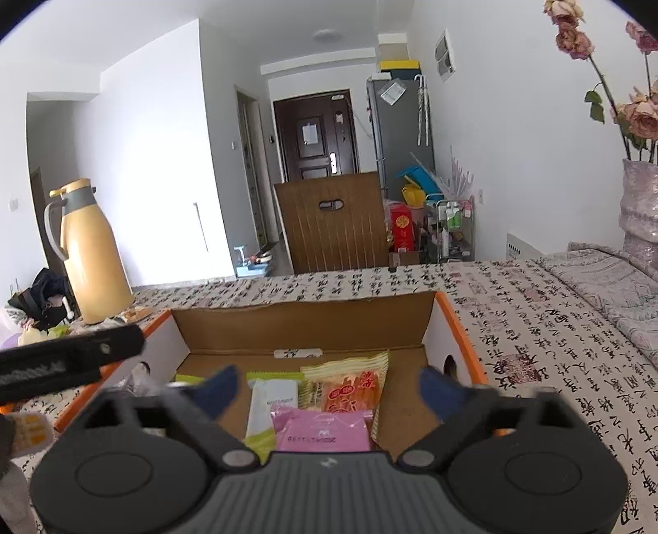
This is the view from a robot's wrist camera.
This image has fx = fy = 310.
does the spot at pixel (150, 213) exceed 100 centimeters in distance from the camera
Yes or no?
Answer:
Yes
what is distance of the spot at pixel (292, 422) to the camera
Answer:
19.7 centimeters
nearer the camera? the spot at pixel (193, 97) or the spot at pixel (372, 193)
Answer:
The spot at pixel (372, 193)
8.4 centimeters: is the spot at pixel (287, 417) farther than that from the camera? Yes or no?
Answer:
Yes
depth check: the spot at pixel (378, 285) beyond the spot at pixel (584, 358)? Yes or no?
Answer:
Yes
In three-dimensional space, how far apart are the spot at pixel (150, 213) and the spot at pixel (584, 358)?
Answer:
321.4 centimeters
